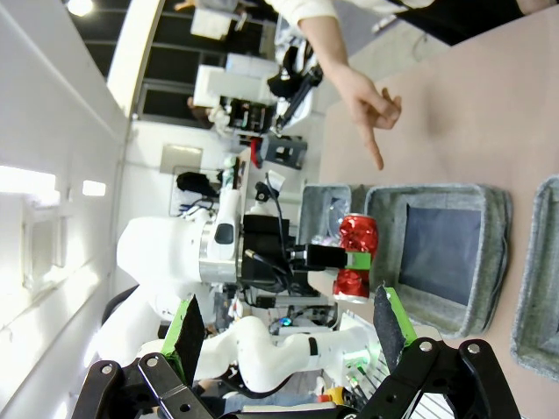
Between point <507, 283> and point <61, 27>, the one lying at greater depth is point <61, 27>.
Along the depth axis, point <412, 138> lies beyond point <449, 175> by 107 millimetres.
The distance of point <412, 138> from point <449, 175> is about 142 millimetres.
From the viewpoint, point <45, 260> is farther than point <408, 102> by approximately 1781 millimetres.
